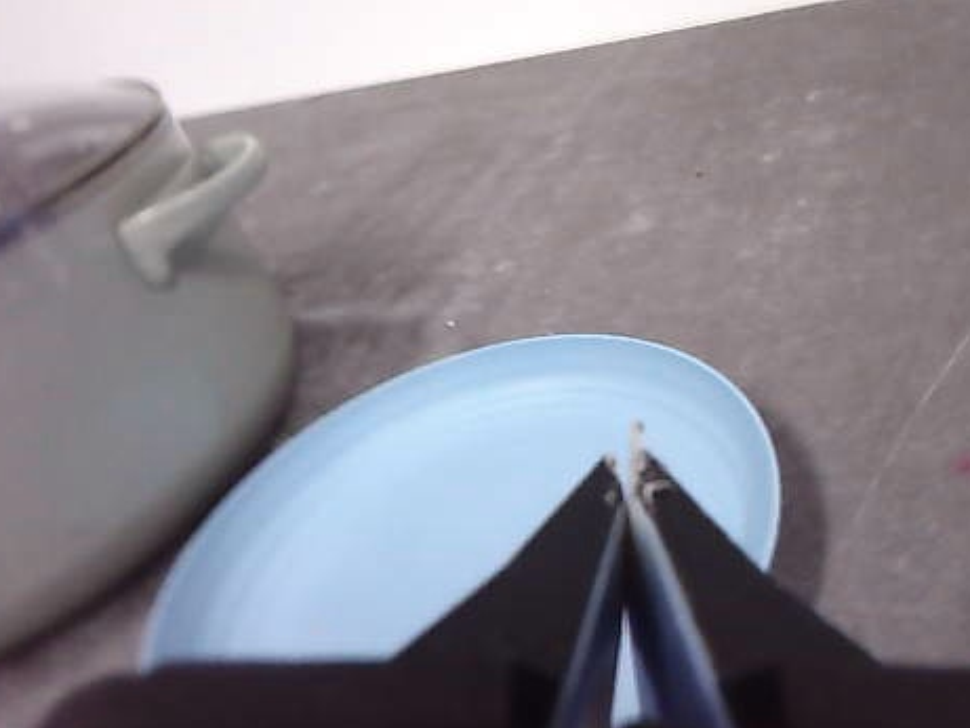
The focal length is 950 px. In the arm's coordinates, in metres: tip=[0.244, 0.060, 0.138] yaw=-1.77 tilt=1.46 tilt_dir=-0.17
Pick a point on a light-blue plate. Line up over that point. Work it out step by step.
Light-blue plate: pixel (413, 489)
Where the gripper would land: below the image
Error right in the image ≈ -0.109 m
Error up in the image ≈ 0.169 m
Image right, in the arm's axes = (cos(yaw), sin(yaw)) = (cos(-1.77), sin(-1.77)) = (-0.198, -0.980)
Image up, in the arm's axes = (-sin(yaw), cos(yaw)) = (0.980, -0.198)
Move = error right · image right + error up · image up = -0.109 · (-0.198, -0.980) + 0.169 · (0.980, -0.198) = (0.187, 0.073) m
Target = tip + move = (0.244, 0.060) + (0.187, 0.073) = (0.431, 0.133) m
Length of the move = √(0.187² + 0.073²) = 0.201 m
Lined up before the move (within 0.02 m)? 0.201 ≥ 0.02, so no
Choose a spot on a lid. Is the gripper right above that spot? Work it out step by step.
Lid: pixel (15, 150)
Where the gripper would land: below the image
Error right in the image ≈ -0.289 m
Error up in the image ≈ 0.314 m
Image right, in the arm's axes = (cos(yaw), sin(yaw)) = (cos(-1.77), sin(-1.77)) = (-0.198, -0.980)
Image up, in the arm's axes = (-sin(yaw), cos(yaw)) = (0.980, -0.198)
Move = error right · image right + error up · image up = -0.289 · (-0.198, -0.980) + 0.314 · (0.980, -0.198) = (0.365, 0.221) m
Target = tip + move = (0.244, 0.060) + (0.365, 0.221) = (0.609, 0.281) m
Length of the move = √(0.365² + 0.221²) = 0.427 m
Lined up (within 0.02 m)? 0.427 ≥ 0.02, so no
